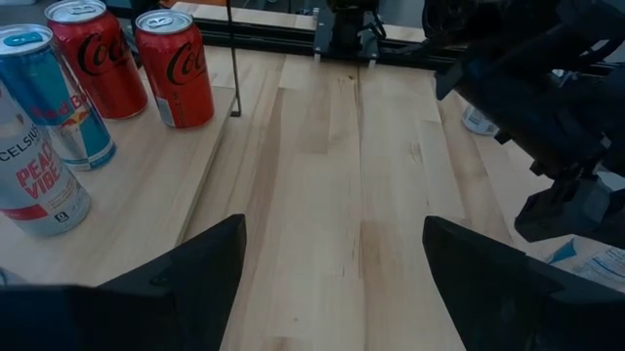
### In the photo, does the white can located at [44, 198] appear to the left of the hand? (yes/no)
Yes.

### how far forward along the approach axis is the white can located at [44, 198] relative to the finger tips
Roughly 137 mm.

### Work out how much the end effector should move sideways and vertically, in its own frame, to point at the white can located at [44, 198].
232 mm left, then 47 mm down.

